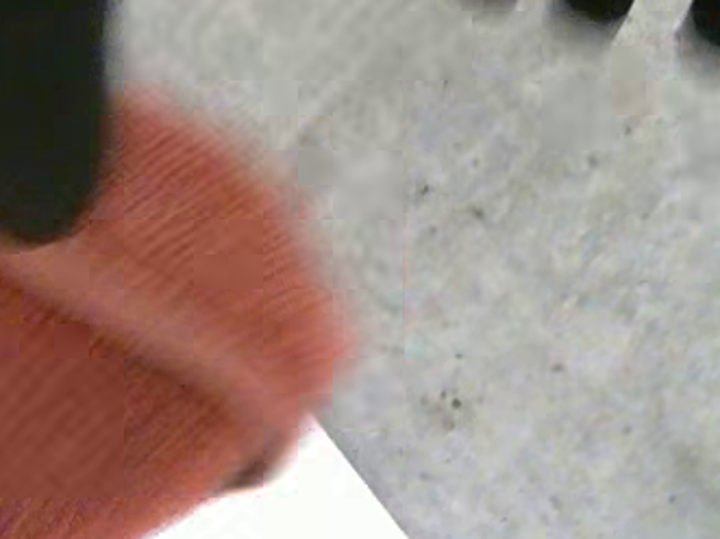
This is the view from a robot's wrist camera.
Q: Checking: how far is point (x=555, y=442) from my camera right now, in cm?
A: 51.7 centimetres
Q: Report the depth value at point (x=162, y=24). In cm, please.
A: 63.0 centimetres
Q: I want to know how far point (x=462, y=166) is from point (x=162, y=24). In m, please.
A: 0.258 metres
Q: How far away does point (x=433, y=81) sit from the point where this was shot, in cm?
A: 55.2 centimetres
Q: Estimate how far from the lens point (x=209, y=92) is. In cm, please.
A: 61.3 centimetres
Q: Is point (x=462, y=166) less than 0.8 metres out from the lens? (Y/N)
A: Y
